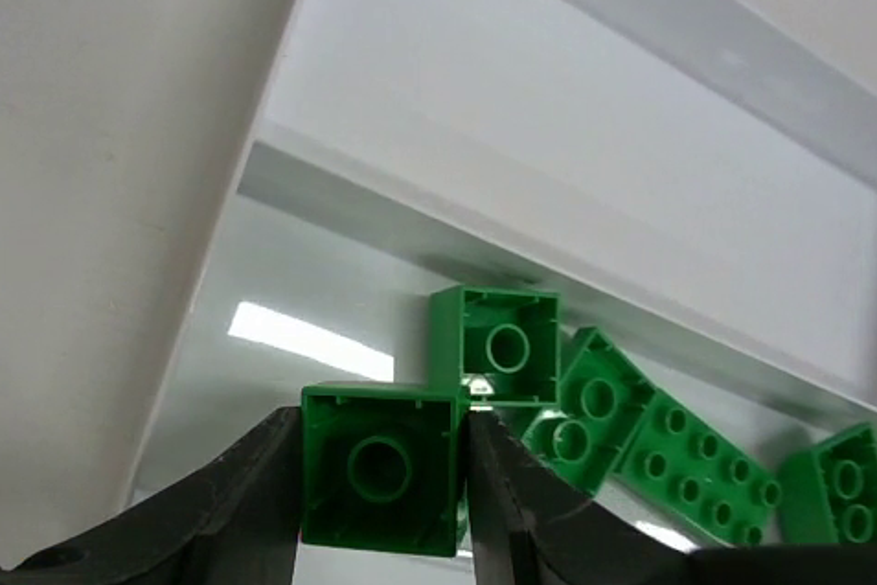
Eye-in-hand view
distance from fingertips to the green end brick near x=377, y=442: 9mm
